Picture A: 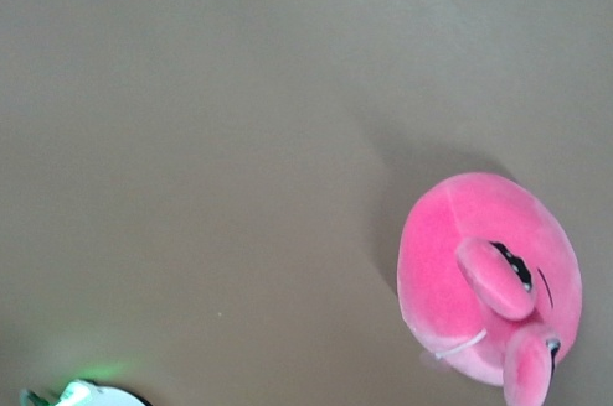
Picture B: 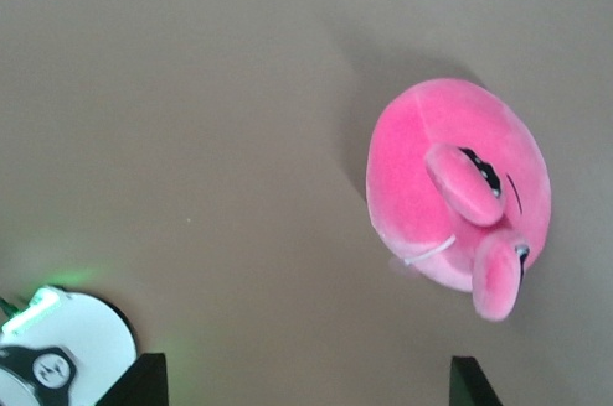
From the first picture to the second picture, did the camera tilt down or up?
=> down
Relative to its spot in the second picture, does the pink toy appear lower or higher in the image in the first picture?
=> lower
